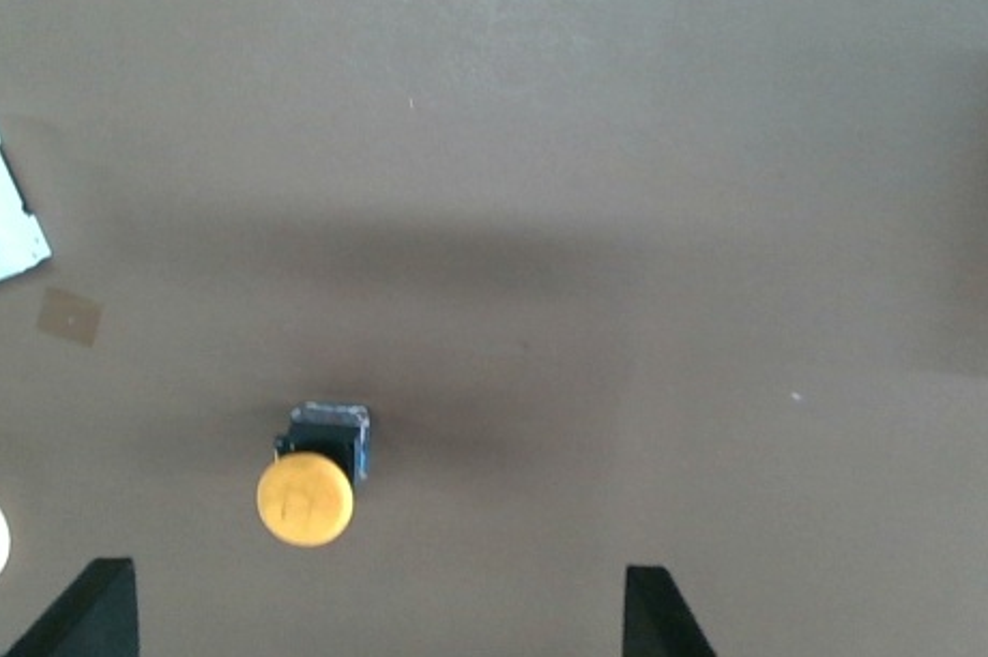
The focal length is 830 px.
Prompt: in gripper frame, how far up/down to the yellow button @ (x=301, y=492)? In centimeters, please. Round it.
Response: The up/down offset of the yellow button @ (x=301, y=492) from the tool axis, in the end effector's frame, is 4 cm down.

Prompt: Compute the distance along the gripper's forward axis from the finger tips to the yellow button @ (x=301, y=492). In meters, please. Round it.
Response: Ignoring sideways offset, the yellow button @ (x=301, y=492) is ahead of the fingertips along the gripper's axis by 0.17 m.

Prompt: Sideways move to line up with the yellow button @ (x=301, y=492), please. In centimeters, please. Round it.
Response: The horizontal offset in the image from the tool tip to the yellow button @ (x=301, y=492) is 4 cm to the left.

